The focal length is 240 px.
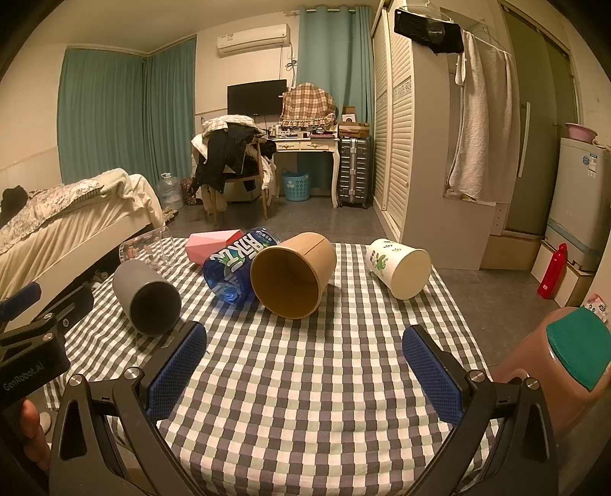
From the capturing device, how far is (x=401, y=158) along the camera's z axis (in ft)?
4.642

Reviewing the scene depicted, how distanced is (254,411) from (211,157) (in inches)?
65.39

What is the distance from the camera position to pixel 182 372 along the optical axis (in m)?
0.077

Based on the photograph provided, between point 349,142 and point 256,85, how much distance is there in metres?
1.342

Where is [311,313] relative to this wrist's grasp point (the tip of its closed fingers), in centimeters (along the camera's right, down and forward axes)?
(0.7, 3.2, 14.7)

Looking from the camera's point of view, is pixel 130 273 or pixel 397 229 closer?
pixel 130 273

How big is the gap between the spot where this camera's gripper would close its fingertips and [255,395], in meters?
0.107

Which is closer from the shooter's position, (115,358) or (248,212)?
(115,358)

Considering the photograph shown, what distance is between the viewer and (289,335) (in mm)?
246

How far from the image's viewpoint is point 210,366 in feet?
0.656

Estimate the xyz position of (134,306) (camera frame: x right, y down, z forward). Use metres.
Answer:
(-0.217, 0.064, 0.236)

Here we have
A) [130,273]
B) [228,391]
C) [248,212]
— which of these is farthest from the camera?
[248,212]

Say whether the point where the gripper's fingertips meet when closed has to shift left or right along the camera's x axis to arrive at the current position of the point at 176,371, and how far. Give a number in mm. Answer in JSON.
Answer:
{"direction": "left", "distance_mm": 51}

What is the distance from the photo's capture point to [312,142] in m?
2.074

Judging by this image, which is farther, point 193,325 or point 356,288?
point 356,288

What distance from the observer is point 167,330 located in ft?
0.780

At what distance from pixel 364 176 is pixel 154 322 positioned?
7.311ft

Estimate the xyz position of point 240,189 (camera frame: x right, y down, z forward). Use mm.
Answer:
(-673, -701, 2327)

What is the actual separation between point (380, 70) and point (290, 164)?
1.471 meters

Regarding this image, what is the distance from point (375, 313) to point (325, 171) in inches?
94.90

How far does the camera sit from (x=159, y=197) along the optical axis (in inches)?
91.68

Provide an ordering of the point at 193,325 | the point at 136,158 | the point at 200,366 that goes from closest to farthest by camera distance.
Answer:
the point at 193,325 < the point at 200,366 < the point at 136,158

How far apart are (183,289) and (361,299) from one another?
0.253 metres

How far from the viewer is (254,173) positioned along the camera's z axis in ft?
5.997

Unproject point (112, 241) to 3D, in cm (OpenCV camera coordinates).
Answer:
(-112.3, -8.7, 103.4)

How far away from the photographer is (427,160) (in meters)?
1.006

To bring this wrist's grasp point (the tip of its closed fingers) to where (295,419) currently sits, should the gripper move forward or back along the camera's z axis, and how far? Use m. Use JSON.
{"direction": "forward", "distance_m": 0.028}
